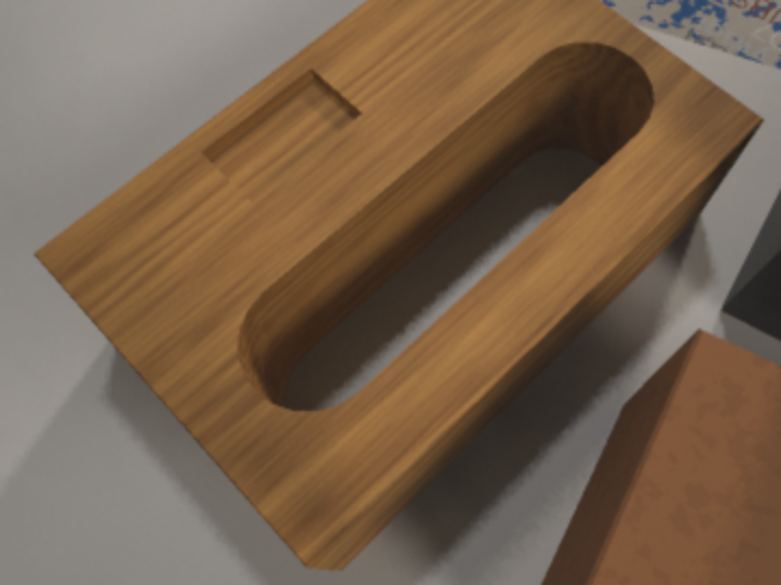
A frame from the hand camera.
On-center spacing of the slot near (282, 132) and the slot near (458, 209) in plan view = 5 centimetres
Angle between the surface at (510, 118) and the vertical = 0°
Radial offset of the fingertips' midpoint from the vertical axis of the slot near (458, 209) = 9 centimetres
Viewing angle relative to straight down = 23°
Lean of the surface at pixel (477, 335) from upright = 90°
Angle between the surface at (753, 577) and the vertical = 90°
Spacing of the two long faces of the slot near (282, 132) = 2 centimetres
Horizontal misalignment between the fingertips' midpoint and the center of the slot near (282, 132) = 12 centimetres
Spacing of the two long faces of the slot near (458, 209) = 3 centimetres
